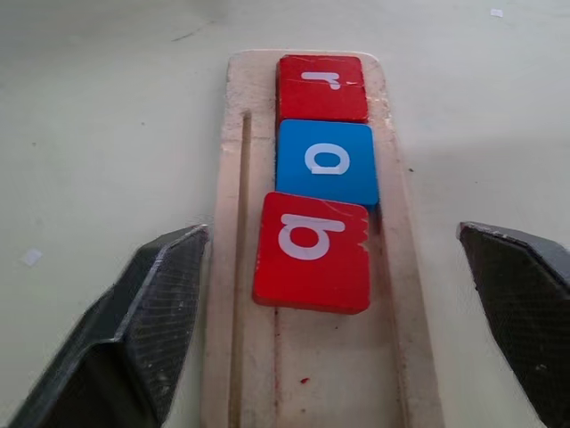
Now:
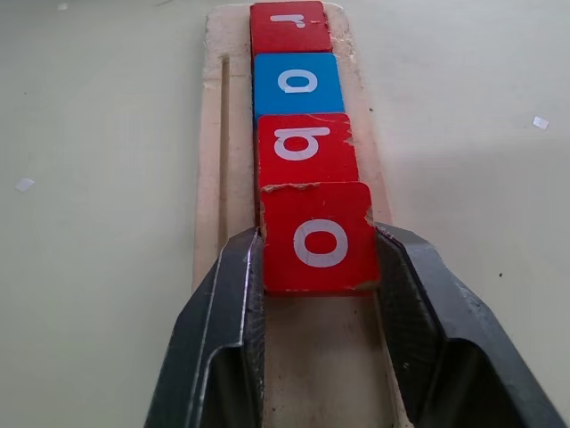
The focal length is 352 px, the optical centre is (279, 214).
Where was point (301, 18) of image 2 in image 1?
[336, 77]
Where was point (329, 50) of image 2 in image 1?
[365, 120]
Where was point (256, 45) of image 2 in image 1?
[284, 109]
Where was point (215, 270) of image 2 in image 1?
on the gripper
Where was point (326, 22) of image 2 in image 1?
[363, 84]
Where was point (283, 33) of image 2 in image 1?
[315, 95]
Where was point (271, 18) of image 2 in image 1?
[302, 75]
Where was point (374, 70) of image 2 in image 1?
[410, 137]
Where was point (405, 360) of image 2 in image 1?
on the gripper
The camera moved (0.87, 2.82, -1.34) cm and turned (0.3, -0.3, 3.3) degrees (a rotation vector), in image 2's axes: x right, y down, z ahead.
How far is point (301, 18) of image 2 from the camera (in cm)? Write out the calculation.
Same point in image 1: (336, 77)
Lens distortion: small
With the camera's turn undone = (336, 77) rotated by (-0.3, 0.3, -3.3) degrees = (330, 76)
Shift in y = 76 - 18 = 58 px
Pixels from centre = 76 - 214 = -138 px
Depth = (focal length · move down - pixels from centre · move ahead) / shift = (352 · 2.82 - (-138) · (-1.34)) / 58 = (992.64 - 184.92) / 58 = 807.72 / 58 = 13.9 cm
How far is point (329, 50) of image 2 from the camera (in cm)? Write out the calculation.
Same point in image 1: (365, 120)
Lens distortion: small
With the camera's turn undone = (365, 120) rotated by (-0.3, 0.3, -3.3) degrees = (361, 117)
Shift in y = 117 - 50 = 67 px
Pixels from centre = 117 - 214 = -97 px
Depth = (focal length · move down - pixels from centre · move ahead) / shift = (352 · 2.82 - (-97) · (-1.34)) / 67 = (992.64 - 129.98) / 67 = 862.66 / 67 = 12.9 cm
